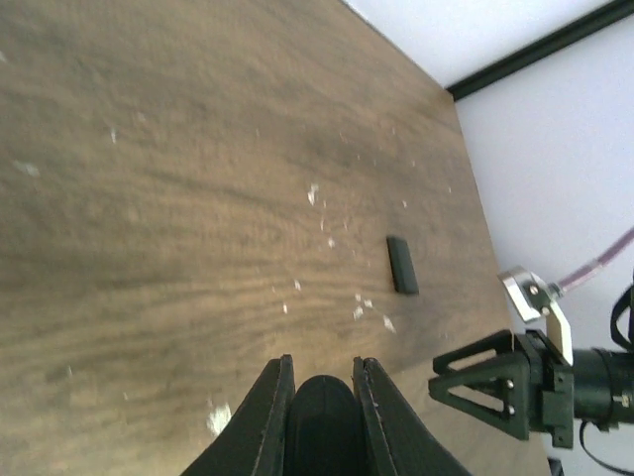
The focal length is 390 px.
measured depth of the spot at 231,144: 0.29m.
measured depth of the spot at 192,252: 0.24m.
measured depth of the spot at 47,33: 0.21m.
measured depth of the spot at 485,302: 0.61m.
measured depth of the spot at 52,145: 0.19m.
measured depth of the spot at 365,300: 0.36m.
range the spot at 47,33 to the spot at 52,145: 0.07m.
viewer distance to the spot at 243,427: 0.06m.
